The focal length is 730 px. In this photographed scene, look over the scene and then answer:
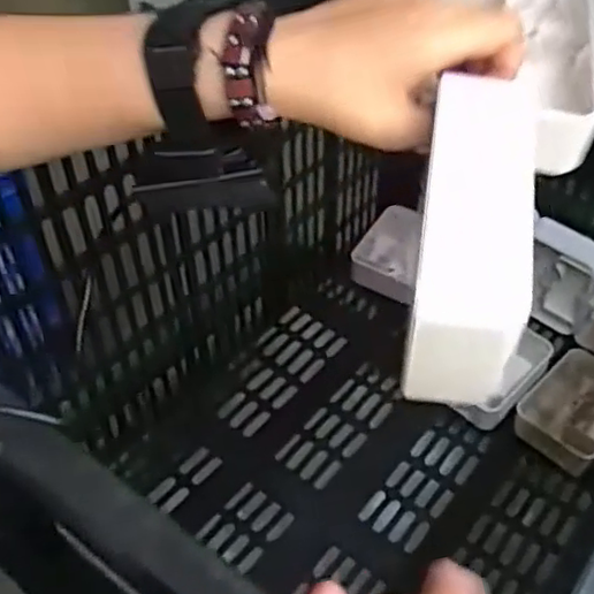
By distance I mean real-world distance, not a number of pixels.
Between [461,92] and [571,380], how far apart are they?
575 mm

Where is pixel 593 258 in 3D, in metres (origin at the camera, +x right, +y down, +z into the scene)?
(0.341, -0.044, 0.791)

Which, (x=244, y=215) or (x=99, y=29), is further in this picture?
(x=244, y=215)

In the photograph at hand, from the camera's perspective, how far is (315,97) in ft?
1.021

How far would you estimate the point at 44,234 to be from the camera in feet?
1.882

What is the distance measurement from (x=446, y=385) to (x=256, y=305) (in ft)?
1.893

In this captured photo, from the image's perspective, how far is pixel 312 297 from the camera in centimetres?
92.6

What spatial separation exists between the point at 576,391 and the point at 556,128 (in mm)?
519

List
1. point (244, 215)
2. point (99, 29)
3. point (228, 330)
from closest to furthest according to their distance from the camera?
point (99, 29) < point (244, 215) < point (228, 330)

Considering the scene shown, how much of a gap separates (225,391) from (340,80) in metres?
0.539

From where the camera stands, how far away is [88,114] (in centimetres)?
35.9

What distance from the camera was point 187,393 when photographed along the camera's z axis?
0.792 m

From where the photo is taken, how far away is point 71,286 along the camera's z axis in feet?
2.035

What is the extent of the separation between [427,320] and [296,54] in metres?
0.137

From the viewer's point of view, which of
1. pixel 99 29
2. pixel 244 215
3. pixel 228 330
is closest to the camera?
pixel 99 29

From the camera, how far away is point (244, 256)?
2.571 ft

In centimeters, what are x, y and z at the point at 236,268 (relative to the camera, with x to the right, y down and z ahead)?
(-5.9, -3.0, 78.4)

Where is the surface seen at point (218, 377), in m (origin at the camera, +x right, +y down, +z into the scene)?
(-0.080, 0.086, 0.804)

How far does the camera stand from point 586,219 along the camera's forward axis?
0.795 metres

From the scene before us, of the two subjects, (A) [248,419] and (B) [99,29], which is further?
(A) [248,419]

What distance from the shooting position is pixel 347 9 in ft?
1.077

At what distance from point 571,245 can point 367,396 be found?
11.50 inches
